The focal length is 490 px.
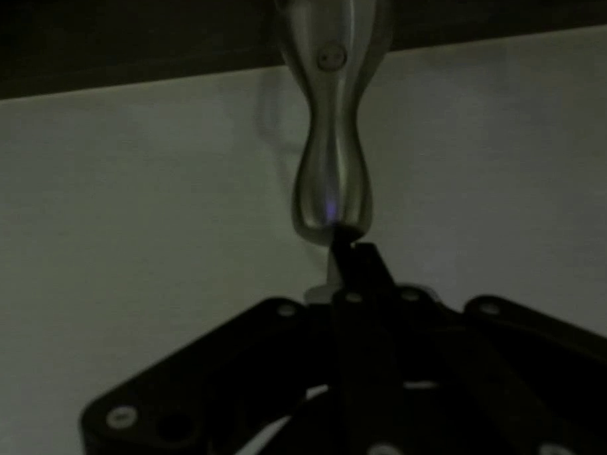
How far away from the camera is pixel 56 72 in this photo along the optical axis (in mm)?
341

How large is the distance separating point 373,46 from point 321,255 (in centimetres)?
14.3

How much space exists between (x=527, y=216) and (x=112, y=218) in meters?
0.26

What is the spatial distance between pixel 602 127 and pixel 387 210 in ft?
0.41

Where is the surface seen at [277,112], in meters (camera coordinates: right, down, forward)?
(-0.017, -0.076, 0.320)

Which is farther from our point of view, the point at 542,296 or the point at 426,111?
the point at 426,111

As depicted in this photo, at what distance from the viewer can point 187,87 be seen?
13.13 inches

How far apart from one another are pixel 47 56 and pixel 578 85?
0.35 meters

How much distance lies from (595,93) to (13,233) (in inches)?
15.10

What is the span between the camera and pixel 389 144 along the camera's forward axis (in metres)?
0.30

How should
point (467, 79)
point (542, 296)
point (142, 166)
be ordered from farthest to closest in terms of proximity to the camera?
point (142, 166) > point (467, 79) > point (542, 296)

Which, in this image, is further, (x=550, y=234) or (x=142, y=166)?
(x=142, y=166)

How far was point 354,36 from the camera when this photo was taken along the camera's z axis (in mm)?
182

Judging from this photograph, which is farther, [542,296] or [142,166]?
[142,166]

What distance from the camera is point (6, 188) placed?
344 mm

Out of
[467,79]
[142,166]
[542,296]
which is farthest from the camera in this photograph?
[142,166]

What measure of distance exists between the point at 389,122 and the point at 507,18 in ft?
0.28

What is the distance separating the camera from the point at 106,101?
34.3 centimetres

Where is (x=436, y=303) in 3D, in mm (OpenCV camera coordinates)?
(34, 20, 129)

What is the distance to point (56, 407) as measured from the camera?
310mm

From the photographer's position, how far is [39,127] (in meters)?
0.35

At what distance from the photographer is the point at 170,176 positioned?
0.33 m

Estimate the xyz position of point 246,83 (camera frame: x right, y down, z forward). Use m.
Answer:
(-0.039, -0.097, 0.326)
